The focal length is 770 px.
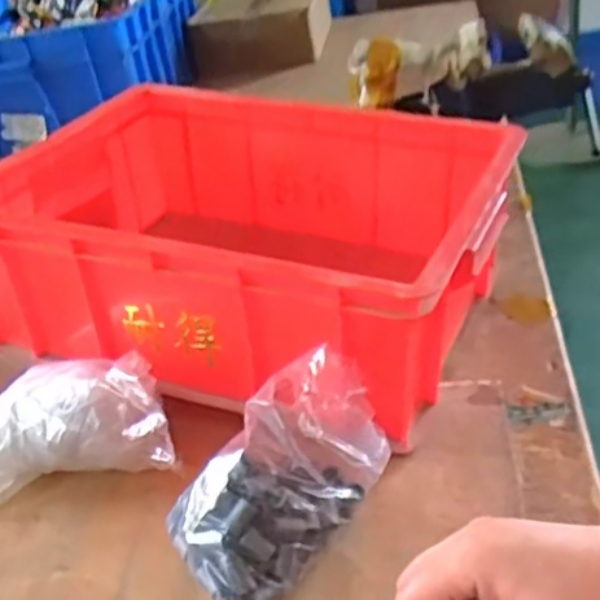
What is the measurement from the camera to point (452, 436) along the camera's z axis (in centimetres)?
55.7

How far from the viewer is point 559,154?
2724mm

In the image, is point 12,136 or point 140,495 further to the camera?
point 12,136

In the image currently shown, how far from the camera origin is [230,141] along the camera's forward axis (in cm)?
79.2

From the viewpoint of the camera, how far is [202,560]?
442 millimetres

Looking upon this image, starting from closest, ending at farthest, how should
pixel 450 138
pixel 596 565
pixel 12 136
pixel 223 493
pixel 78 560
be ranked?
pixel 596 565 < pixel 223 493 < pixel 78 560 < pixel 450 138 < pixel 12 136

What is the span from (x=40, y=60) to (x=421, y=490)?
0.94 meters

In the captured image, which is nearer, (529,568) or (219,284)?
(529,568)

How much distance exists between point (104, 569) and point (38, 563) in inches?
1.99

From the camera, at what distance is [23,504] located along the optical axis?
56.6 centimetres

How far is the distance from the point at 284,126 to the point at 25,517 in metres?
0.42

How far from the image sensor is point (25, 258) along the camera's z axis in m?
0.61

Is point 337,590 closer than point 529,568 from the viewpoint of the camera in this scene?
No

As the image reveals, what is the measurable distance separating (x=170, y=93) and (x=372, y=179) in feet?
0.72

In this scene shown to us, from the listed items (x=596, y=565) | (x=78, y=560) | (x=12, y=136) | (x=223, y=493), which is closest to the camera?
(x=596, y=565)

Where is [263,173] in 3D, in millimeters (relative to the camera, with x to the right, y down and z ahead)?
(-36, -127, 791)

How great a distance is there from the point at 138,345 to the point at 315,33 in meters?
1.05

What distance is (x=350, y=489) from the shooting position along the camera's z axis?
0.47m

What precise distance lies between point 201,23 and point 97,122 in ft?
2.79

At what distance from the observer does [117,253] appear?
1.788ft

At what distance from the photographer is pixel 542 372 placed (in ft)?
2.06

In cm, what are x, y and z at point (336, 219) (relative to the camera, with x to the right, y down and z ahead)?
(3.7, -8.0, 78.9)

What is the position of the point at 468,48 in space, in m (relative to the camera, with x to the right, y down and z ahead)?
(0.199, -0.296, 0.933)
